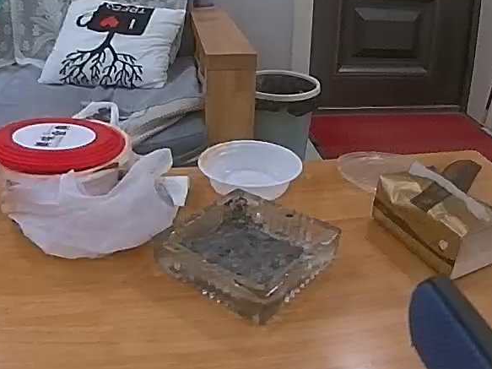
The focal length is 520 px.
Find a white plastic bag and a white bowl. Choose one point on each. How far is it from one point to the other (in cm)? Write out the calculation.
White plastic bag: at (69, 222), depth: about 52.9 cm
White bowl: at (262, 169), depth: about 75.2 cm
Offset across the image: about 23.5 cm
Depth offset = 75.2 - 52.9 = 22.3 cm
Straight-line distance = sqrt(offset across the image^2 + depth offset^2) = sqrt(23.5^2 + 22.3^2) = 32.4 cm
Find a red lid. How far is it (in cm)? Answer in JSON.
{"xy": [36, 146], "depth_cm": 57.2}
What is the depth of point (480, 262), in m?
0.512
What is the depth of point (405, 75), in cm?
225.1
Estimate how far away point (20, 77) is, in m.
1.594
